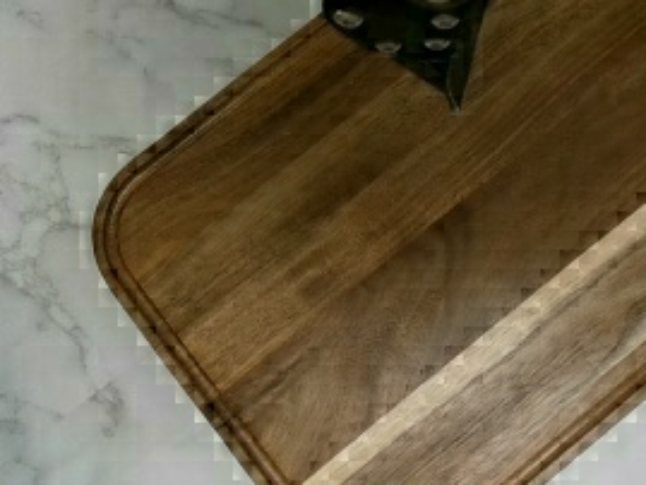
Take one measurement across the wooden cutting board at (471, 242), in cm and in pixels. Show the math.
Actual size ≈ 32.1 cm
Endpoints: (299, 31), (616, 420)
Apparent size = sqrt((616 - 299)^2 + (420 - 31)^2) = 502 px
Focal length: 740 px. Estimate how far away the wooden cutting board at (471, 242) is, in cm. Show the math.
Depth = focal length * actual size / apparent size = 740 * 32.1 / 502 = 47.3 cm
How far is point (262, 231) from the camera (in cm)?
46.6
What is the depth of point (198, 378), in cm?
45.6
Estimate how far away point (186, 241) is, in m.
0.47
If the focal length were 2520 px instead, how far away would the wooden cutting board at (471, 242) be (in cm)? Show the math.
Depth = focal length * actual size / apparent size = 2520 * 32.1 / 502 = 161.1 cm
